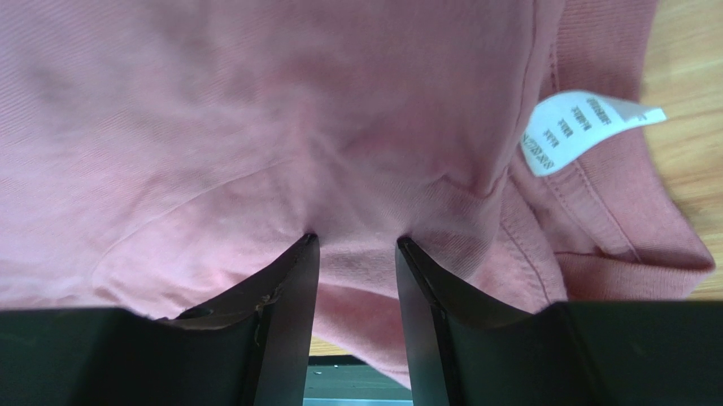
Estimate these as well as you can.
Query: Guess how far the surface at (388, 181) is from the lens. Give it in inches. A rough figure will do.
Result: 5 inches
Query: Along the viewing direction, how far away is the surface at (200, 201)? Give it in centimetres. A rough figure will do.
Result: 14 centimetres
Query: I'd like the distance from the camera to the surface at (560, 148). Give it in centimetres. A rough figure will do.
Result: 11 centimetres
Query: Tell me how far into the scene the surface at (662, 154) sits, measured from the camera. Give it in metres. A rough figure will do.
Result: 0.11 metres
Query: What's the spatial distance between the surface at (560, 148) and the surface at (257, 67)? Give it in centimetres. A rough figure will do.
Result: 9 centimetres
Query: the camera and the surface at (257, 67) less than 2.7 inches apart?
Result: no
